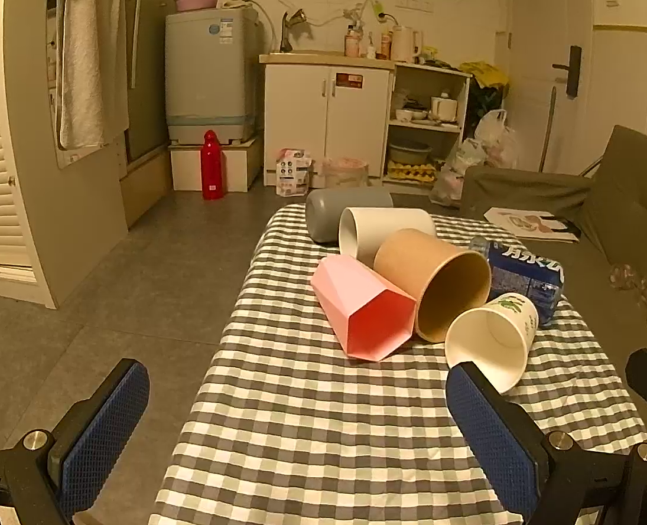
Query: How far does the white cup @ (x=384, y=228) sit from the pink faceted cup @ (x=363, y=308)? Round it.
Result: The pink faceted cup @ (x=363, y=308) and the white cup @ (x=384, y=228) sit about 6 inches from each other.
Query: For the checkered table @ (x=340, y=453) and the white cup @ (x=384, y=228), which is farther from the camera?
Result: Of the checkered table @ (x=340, y=453) and the white cup @ (x=384, y=228), the one with the larger depth is the white cup.
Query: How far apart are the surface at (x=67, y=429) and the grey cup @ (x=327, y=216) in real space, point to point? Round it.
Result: The vector from the surface at (x=67, y=429) to the grey cup @ (x=327, y=216) has a length of 15 inches.
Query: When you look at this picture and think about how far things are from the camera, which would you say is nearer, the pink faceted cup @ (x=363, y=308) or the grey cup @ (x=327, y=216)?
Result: When the pink faceted cup @ (x=363, y=308) and the grey cup @ (x=327, y=216) are compared by distance to the camera, the closer is the pink faceted cup.
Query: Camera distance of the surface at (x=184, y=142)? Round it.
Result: The estimated depth of the surface at (x=184, y=142) from the camera is 74 inches.
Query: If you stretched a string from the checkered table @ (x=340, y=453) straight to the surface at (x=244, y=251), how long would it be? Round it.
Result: A string stretched from the checkered table @ (x=340, y=453) to the surface at (x=244, y=251) would measure 51 inches.
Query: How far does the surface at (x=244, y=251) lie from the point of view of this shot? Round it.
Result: The distance between the lens and the surface at (x=244, y=251) is 57 inches.
